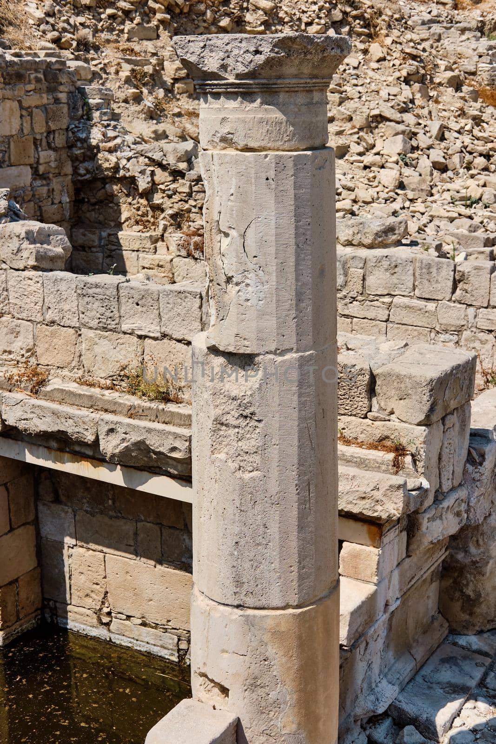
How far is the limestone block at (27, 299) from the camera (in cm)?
631.6
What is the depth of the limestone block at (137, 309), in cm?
582.0
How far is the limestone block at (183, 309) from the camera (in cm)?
566.0
